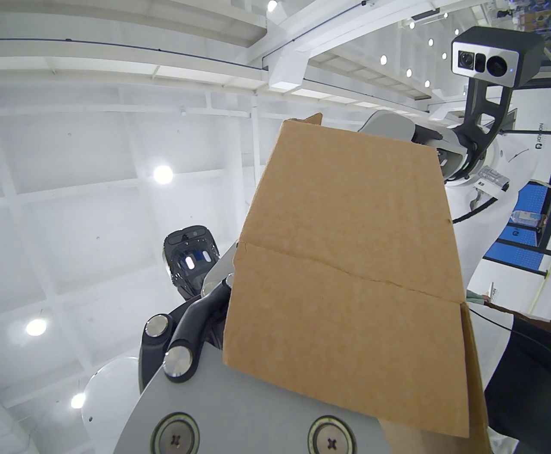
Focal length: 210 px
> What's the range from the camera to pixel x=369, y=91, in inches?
Around 281.7 in.
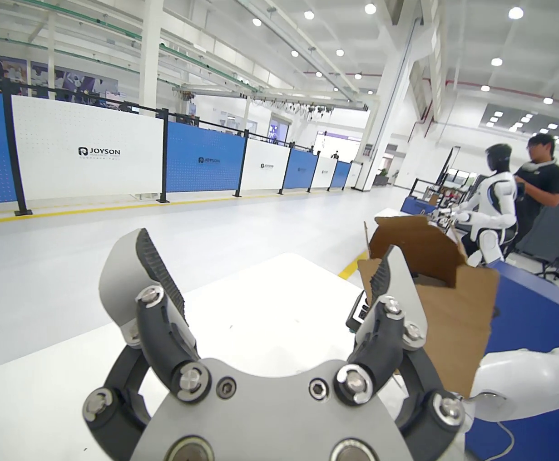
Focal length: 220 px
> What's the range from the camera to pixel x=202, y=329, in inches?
Around 16.9 in.
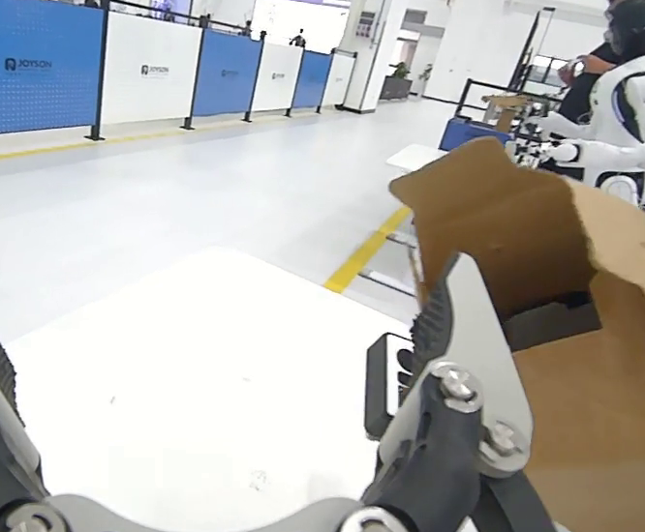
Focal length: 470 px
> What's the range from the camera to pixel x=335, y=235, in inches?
Around 119.1 in.
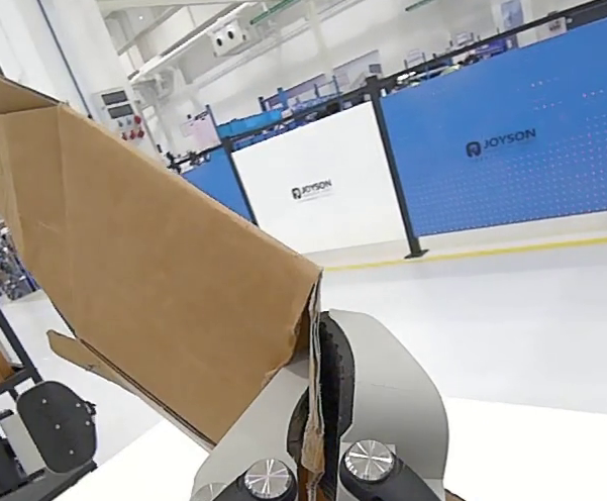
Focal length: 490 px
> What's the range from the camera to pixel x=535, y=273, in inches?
Around 98.0 in.
